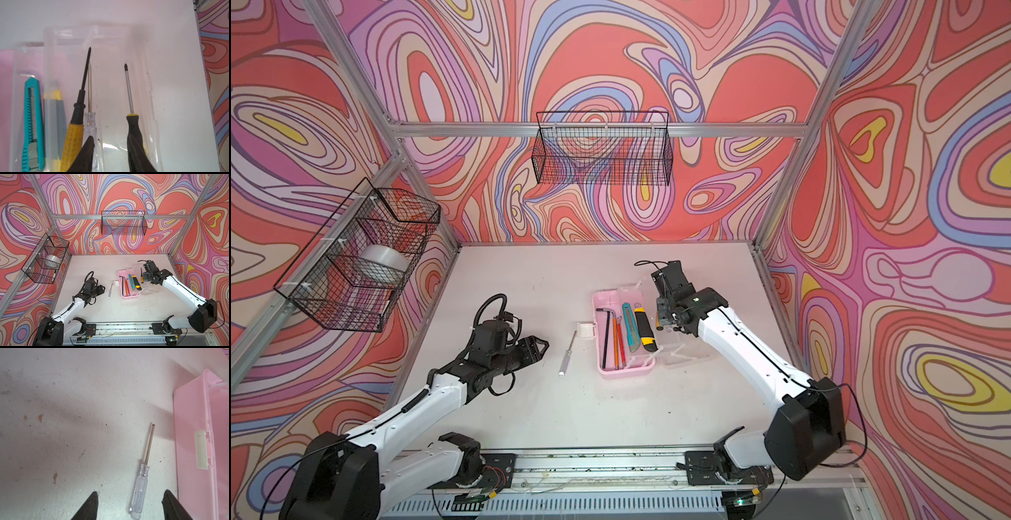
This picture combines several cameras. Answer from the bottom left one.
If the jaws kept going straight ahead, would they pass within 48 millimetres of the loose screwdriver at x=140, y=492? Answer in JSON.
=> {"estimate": false}
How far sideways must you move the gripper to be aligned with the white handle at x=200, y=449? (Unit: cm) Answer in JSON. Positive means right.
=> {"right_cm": 10}
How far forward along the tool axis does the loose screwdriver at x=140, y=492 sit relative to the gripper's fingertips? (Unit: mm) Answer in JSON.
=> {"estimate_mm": 57}
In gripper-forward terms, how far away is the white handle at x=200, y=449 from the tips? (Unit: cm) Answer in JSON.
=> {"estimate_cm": 6}
